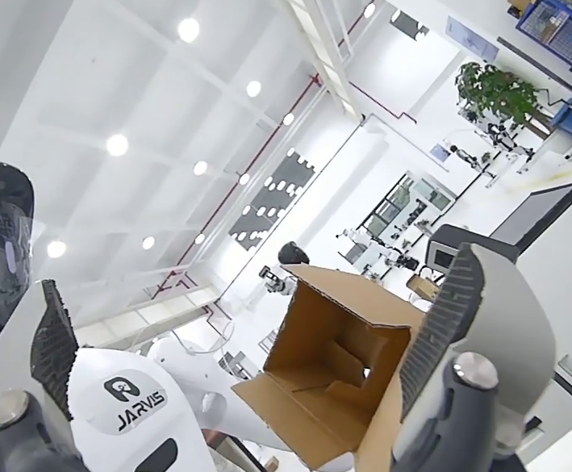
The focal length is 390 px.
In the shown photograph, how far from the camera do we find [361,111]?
7407 millimetres

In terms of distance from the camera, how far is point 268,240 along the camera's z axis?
24.396ft

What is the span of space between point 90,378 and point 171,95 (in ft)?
16.76

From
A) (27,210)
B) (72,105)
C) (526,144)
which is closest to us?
(27,210)

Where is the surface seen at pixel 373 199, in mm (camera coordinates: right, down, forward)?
(1532, -611, 7127)

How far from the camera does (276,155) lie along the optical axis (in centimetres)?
737.2

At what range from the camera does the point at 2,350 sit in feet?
0.28

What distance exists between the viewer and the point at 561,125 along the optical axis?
4891 mm

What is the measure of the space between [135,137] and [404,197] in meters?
4.48

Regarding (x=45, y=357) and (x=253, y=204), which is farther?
(x=253, y=204)

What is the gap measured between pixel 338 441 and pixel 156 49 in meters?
4.98

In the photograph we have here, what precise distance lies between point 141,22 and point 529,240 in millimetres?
4351

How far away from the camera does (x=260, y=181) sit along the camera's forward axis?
742.7 cm

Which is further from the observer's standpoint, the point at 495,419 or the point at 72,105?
the point at 72,105

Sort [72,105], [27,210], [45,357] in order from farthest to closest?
[72,105]
[27,210]
[45,357]

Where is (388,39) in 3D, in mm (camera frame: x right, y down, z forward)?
(1761, -3411, 7021)

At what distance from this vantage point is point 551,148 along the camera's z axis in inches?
205.78

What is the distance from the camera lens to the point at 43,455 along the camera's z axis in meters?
0.06

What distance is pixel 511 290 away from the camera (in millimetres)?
90

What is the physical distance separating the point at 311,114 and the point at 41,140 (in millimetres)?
4898

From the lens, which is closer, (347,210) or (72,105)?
(72,105)

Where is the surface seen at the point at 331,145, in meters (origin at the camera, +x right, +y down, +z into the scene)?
(0.805, -1.644, 7.414)

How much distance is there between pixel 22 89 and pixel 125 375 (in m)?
4.26
